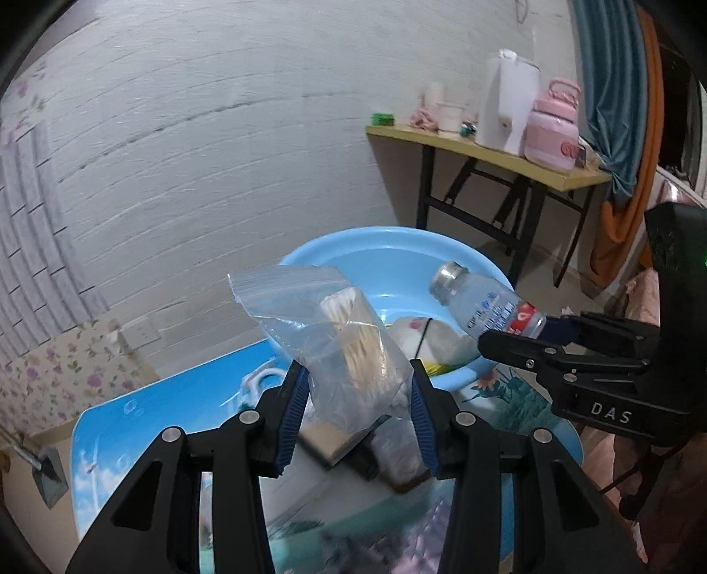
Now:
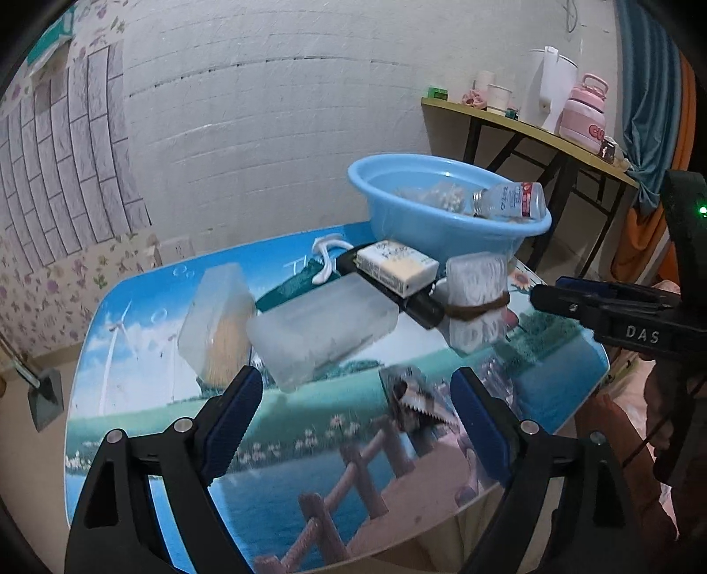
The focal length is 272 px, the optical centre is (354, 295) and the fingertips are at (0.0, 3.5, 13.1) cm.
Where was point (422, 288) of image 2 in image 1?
[353, 447]
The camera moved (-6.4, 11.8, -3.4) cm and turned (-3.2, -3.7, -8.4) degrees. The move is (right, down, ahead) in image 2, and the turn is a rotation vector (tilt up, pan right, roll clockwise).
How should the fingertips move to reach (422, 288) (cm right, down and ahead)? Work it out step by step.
In image 1: (353, 447)
Lens distortion: too large to triangulate
Depth ≈ 23.9 cm
Right of the camera ≈ 6.1 cm
Down from the camera ≈ -0.7 cm
From the fingertips = (right, down, depth) − fingertips = (6.1, -0.7, 23.9) − (0.0, 3.5, 13.1) = (6.1, -4.2, 10.8) cm
Between the fingers? no
